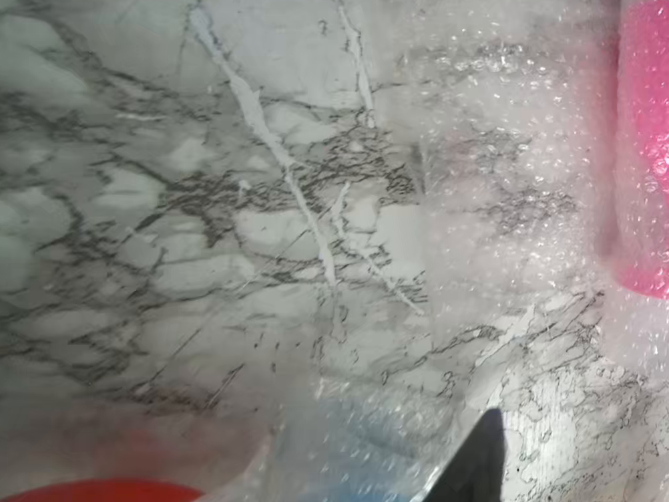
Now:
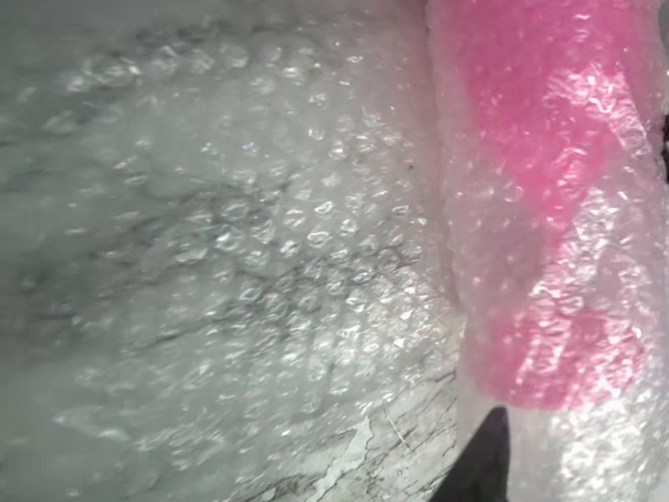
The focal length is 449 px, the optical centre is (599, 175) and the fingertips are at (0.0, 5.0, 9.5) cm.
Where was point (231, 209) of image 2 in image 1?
[504, 149]
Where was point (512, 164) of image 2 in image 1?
[657, 158]
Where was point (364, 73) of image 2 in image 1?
[580, 90]
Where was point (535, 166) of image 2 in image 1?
out of view
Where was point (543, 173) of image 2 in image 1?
out of view
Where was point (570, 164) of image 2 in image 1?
out of view
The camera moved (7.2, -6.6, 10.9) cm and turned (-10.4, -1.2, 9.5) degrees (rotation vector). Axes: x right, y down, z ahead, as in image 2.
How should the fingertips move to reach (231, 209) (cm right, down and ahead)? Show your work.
In image 1: (504, 149)
Lens distortion: small
With the camera's turn undone = (504, 149) rotated by (10.4, 1.2, -9.5) degrees = (502, 82)
Parallax in x = 502 - 231 = 271 px
Pixels from centre = 502 - 599 = -97 px
Depth = (focal length * move right - pixels from centre * move ahead) / parallax = (449 * 7.2 - (-97) * 10.9) / 271 = (3232.8 - (-1057.3)) / 271 = 4290.1 / 271 = 15.8 cm
Right of the camera = (x - centre x) * depth / focal length = (231 - 599) * 15.8 / 449 = -12.9 cm
Down from the camera = (y - centre y) * depth / focal length = (209 - 175) * 15.8 / 449 = 1.2 cm
From the fingertips = (right, down, depth) - fingertips = (-12.9, 1.2, 15.8) - (0.0, 5.0, 9.5) = (-12.9, -3.8, 6.3) cm
Would the fingertips close on that exact spot? no
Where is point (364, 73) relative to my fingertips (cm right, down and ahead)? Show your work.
In image 1: (580, 90)
Lens distortion: small
With the camera's turn undone = (580, 90) rotated by (10.4, 1.2, -9.5) degrees = (567, 6)
Parallax in x = 567 - 364 = 203 px
Pixels from centre = 567 - 599 = -32 px
Depth = (focal length * move right - pixels from centre * move ahead) / parallax = (449 * 7.2 - (-32) * 10.9) / 203 = (3232.8 - (-348.8)) / 203 = 3581.6 / 203 = 17.6 cm
Right of the camera ~ -9.3 cm
Down from the camera ~ -3.7 cm
From the fingertips = (right, down, depth) - fingertips = (-9.3, -3.7, 17.6) - (0.0, 5.0, 9.5) = (-9.3, -8.7, 8.1) cm
Would the fingertips close on that exact spot? no
